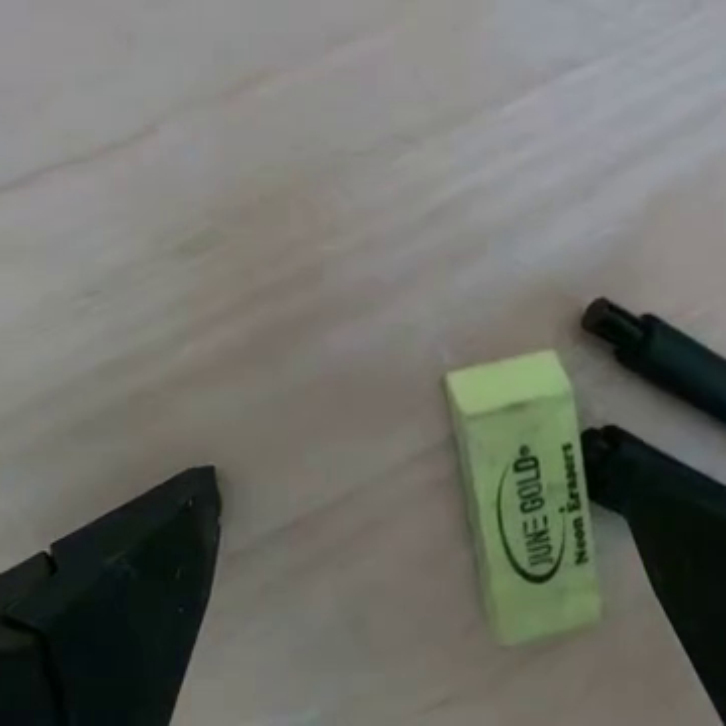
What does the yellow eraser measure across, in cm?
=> 2.0cm
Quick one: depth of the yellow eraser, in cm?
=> 10.8cm
